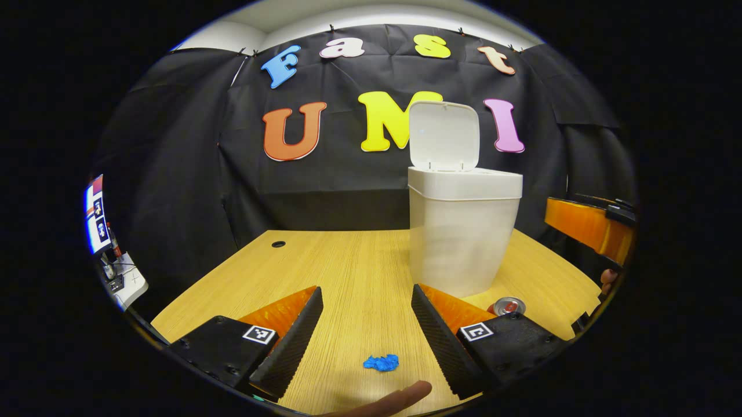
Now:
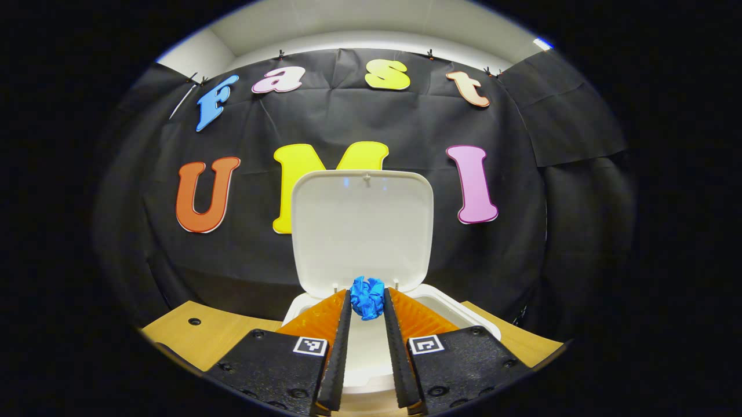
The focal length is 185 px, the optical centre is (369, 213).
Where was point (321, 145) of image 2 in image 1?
[394, 93]
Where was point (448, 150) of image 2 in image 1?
[485, 101]
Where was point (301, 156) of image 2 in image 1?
[380, 99]
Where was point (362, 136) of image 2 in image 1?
[422, 88]
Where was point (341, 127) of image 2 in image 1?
[405, 81]
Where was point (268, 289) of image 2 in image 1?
[358, 198]
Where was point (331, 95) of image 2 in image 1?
[392, 60]
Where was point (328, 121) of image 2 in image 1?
[395, 77]
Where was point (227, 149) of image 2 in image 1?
[310, 97]
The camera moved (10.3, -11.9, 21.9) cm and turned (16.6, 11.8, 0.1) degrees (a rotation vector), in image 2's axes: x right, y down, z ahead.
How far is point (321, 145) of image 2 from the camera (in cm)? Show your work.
In image 1: (394, 93)
Lens distortion: too large to triangulate
Estimated depth ≈ 51.2 cm
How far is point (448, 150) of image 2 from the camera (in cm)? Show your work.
In image 1: (485, 101)
Lens distortion: too large to triangulate
Estimated depth ≈ 56.6 cm
